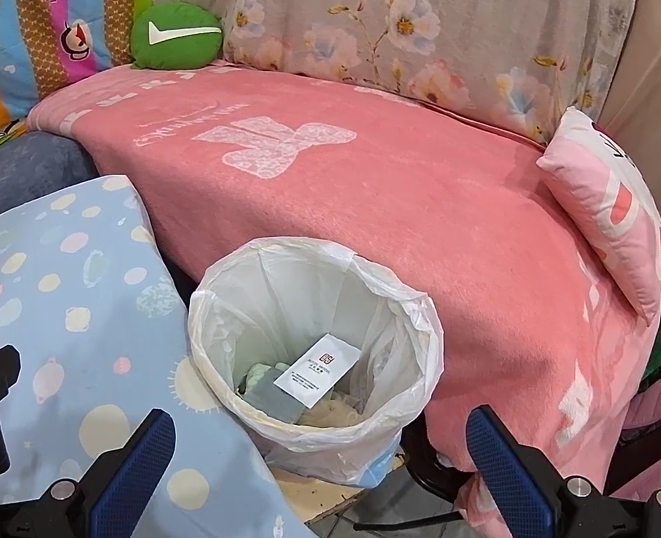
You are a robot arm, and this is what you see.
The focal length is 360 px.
<question>Depth-wise, the pink blanket at (x=377, y=194) or the trash bin at (x=226, y=329): which comes first? Tell me briefly.</question>
<answer>It looks like the trash bin is nearer.</answer>
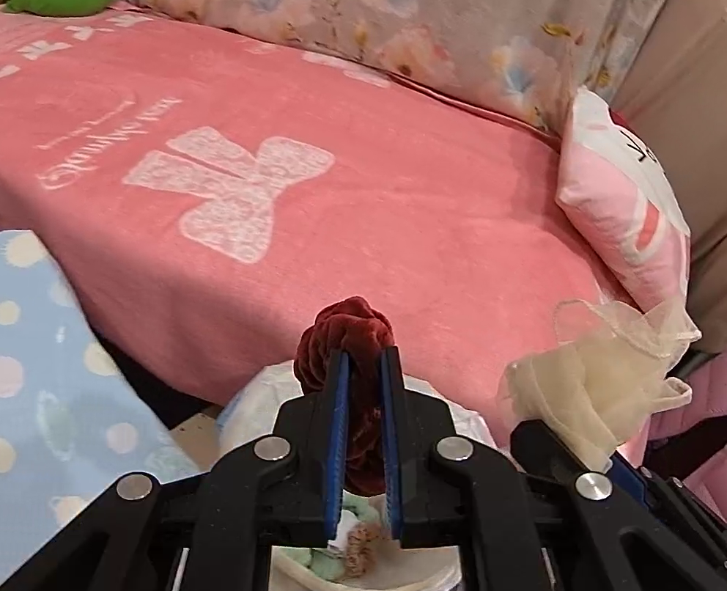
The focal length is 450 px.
<question>Depth-wise, the pink pillow at (x=626, y=193) or pixel (x=701, y=217): which comes first? Tell me briefly.</question>
<answer>It looks like the pink pillow at (x=626, y=193) is nearer.</answer>
